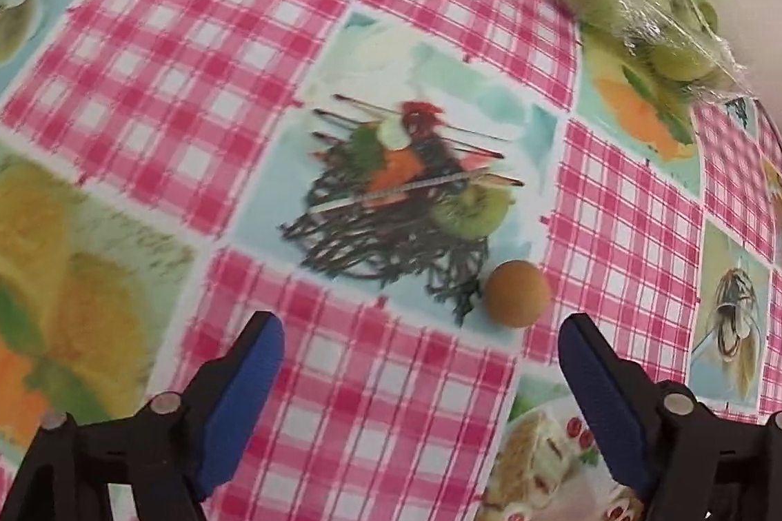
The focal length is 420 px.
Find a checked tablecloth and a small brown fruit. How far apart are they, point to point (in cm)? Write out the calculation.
Checked tablecloth: pixel (420, 430), depth ≈ 14.3 cm
Small brown fruit: pixel (516, 292), depth ≈ 15.1 cm
Gap in the image plane ≈ 6.3 cm
Depth gap = 15.1 - 14.3 = 0.8 cm
Distance = √(gap in the image plane² + depth gap²) = √(6.3² + 0.8²) = 6.4 cm
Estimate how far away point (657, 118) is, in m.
0.244
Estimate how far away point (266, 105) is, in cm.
15.7
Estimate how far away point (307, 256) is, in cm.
14.8
